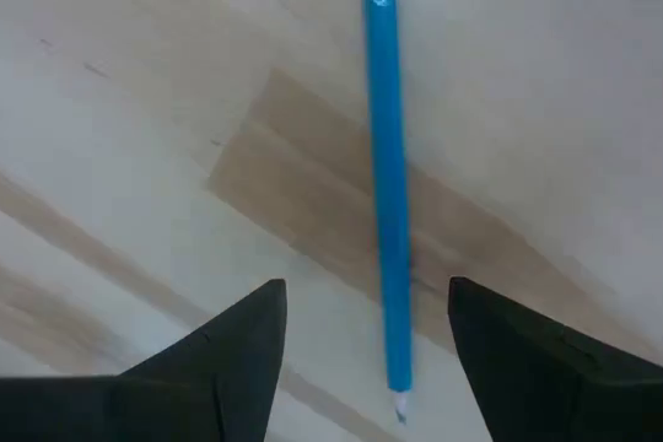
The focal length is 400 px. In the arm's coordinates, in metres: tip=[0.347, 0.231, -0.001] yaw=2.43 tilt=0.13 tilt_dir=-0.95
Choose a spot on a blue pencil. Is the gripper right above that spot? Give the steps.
Blue pencil: pixel (388, 184)
Where the gripper would land: (368, 281)
Error right in the image: about 0.004 m
Error up in the image: about 0.029 m
Image right, in the arm's axes = (cos(yaw), sin(yaw)) = (cos(2.43), sin(2.43)) = (-0.757, 0.653)
Image up, in the arm's axes = (-sin(yaw), cos(yaw)) = (-0.653, -0.757)
Move = error right * image right + error up * image up = 0.004 * (-0.757, 0.653) + 0.029 * (-0.653, -0.757) = (-0.022, -0.019) m
New position = tip + move = (0.347, 0.231) + (-0.022, -0.019) = (0.325, 0.212) m
Length of the move = sqrt((-0.022)^2 + (-0.019)^2) = 0.029 m
Lined up (within 0.02 m)? 0.029 >= 0.02, so no
